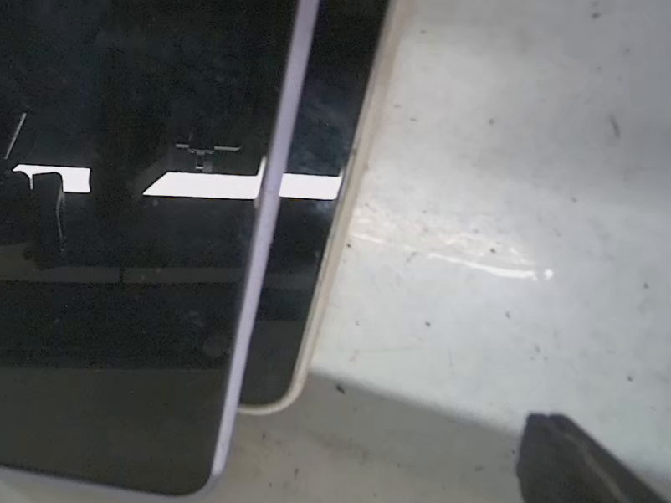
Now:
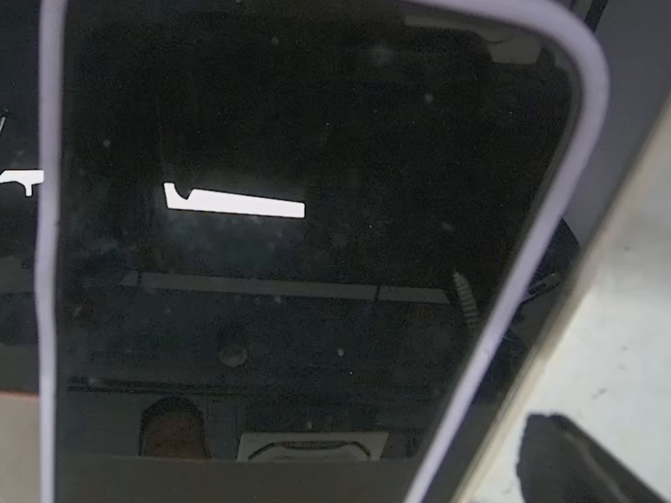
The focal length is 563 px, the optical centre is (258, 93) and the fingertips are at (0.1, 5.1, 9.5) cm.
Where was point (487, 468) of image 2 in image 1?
[319, 329]
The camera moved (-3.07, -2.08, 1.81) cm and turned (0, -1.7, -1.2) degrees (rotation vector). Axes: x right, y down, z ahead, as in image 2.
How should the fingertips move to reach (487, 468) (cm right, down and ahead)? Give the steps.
Same point in image 1: (319, 329)
Lens distortion: small
Corrected for the turn = (319, 329) rotated by (0, 1.7, 1.2) degrees = (331, 331)
Shift in x = 331 - 487 = -156 px
Pixels from centre = 331 - 258 = 73 px
Depth = (focal length * move right - pixels from centre * move ahead) / shift = (563 * (-3.07) - 73 * 1.81) / (-156) = (-1728.41 - 132.13) / (-156) = -1860.54 / (-156) = 11.9 cm
Right of the camera ~ 4.9 cm
Down from the camera ~ 7.4 cm
From the fingertips = (right, down, depth) - fingertips = (4.9, 7.4, 11.9) - (0.1, 5.1, 9.5) = (4.8, 2.3, 2.4) cm
Would closing now pinch that exact spot? no
